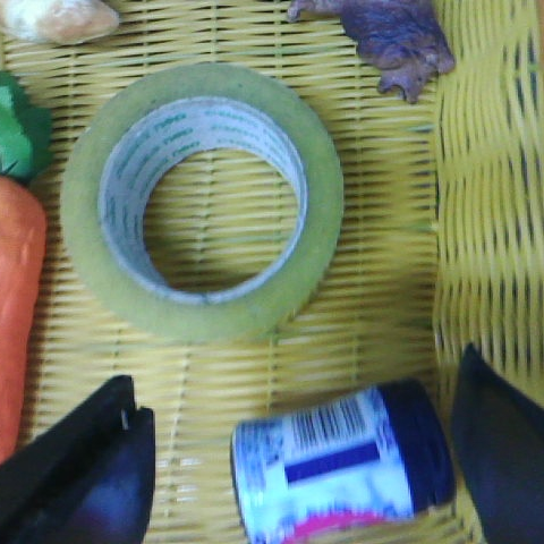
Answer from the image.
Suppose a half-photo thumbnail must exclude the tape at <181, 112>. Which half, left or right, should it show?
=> right
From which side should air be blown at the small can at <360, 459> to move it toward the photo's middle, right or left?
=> right
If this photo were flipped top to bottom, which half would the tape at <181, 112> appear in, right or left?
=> left
